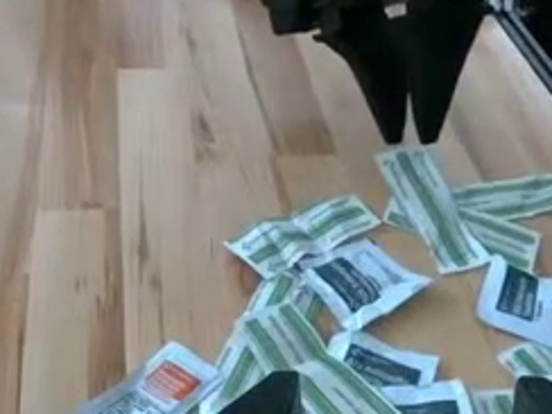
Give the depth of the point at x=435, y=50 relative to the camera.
15.8 inches

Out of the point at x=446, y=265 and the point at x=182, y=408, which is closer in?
the point at x=182, y=408

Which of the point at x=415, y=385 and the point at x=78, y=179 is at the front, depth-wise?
the point at x=415, y=385

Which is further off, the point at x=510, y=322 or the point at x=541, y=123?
the point at x=541, y=123

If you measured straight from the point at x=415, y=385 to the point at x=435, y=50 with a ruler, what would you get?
7.2 inches

